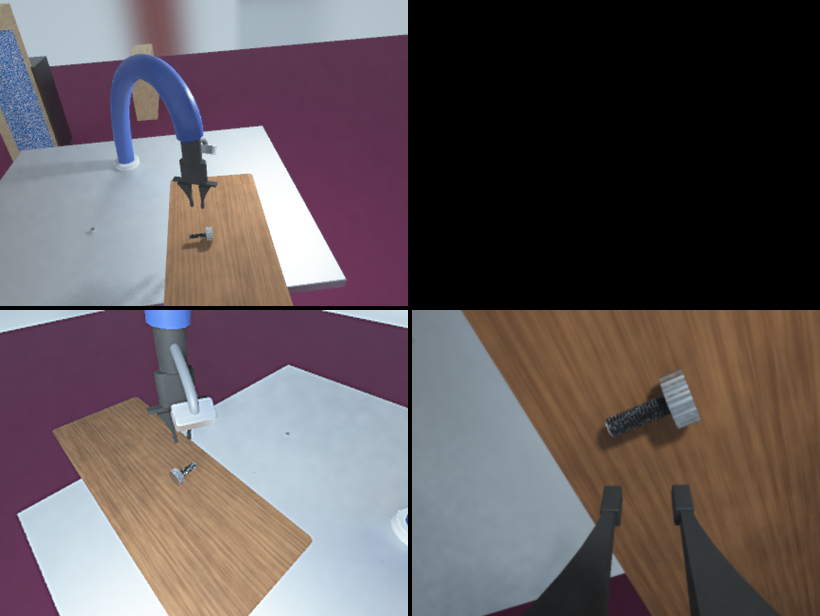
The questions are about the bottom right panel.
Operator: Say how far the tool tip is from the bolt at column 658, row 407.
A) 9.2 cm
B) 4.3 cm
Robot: A) 9.2 cm
